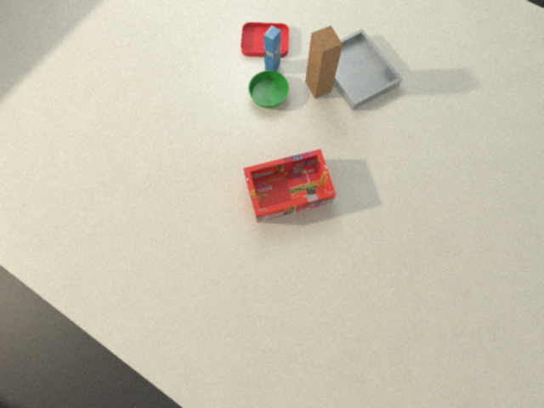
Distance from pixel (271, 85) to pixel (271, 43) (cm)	8.3cm
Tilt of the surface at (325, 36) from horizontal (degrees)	0 degrees
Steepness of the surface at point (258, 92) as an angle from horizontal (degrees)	0 degrees
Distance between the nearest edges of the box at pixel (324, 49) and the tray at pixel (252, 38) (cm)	6.6cm
